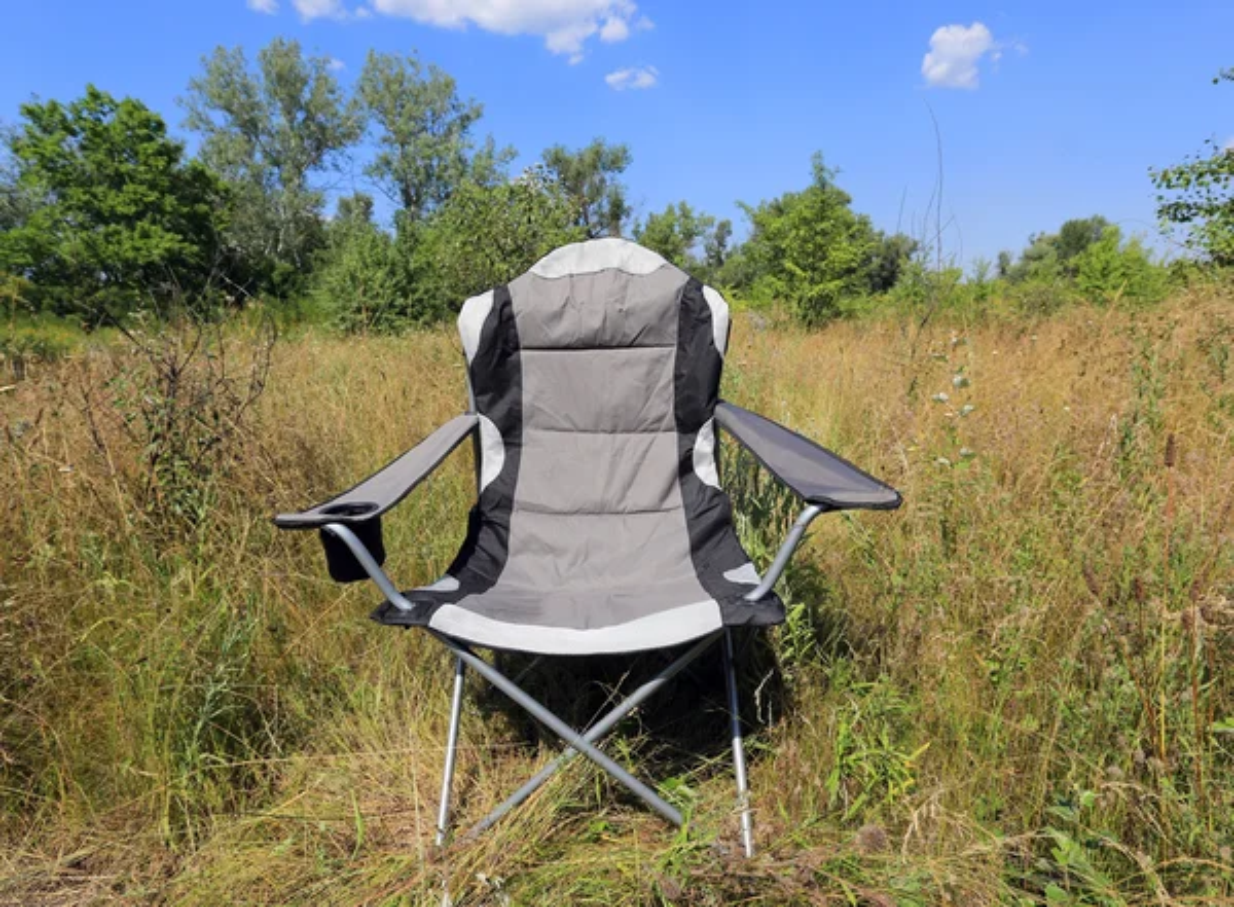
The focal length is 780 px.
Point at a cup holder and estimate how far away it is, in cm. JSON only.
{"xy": [340, 548], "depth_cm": 94.9}
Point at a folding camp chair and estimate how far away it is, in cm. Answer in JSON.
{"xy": [591, 492], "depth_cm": 126.4}
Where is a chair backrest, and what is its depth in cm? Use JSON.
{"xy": [595, 416], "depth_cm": 130.5}
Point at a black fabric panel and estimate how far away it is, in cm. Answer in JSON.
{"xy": [698, 492], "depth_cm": 125.1}
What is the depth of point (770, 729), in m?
1.044
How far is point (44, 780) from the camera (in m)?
0.981
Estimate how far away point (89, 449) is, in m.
1.297
